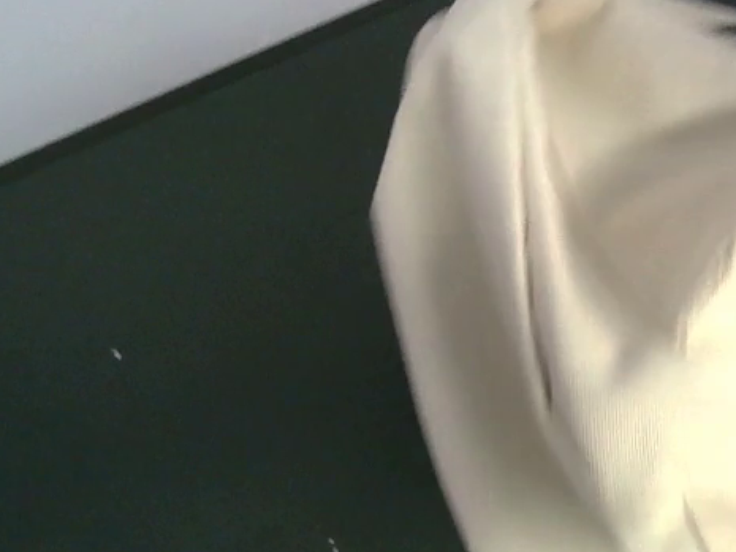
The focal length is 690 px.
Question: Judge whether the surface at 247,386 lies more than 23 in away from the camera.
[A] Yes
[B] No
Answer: B

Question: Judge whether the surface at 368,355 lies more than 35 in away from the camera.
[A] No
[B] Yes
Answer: A

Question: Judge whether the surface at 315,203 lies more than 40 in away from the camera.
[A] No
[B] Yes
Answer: A

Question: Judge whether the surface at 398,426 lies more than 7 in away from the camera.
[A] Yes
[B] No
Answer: A

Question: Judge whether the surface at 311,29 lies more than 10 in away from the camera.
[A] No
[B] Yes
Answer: B

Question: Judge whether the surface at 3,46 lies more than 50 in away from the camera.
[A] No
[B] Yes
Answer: A

